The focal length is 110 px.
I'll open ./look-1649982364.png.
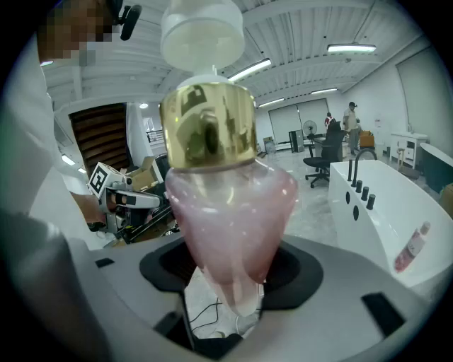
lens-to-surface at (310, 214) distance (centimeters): 117
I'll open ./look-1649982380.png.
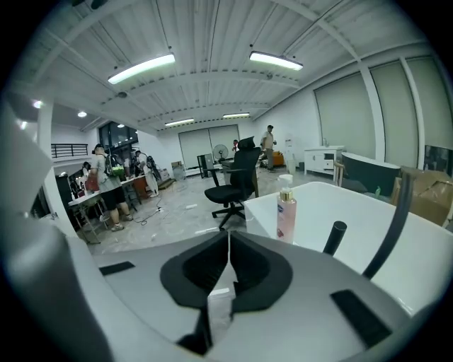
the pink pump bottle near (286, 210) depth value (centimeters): 28
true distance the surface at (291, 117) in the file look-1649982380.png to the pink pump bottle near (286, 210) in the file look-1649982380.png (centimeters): 437
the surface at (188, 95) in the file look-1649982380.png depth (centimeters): 258
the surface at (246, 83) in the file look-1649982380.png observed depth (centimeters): 241
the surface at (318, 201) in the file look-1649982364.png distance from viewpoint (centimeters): 130
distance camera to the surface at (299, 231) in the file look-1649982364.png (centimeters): 104
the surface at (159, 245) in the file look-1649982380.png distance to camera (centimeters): 110
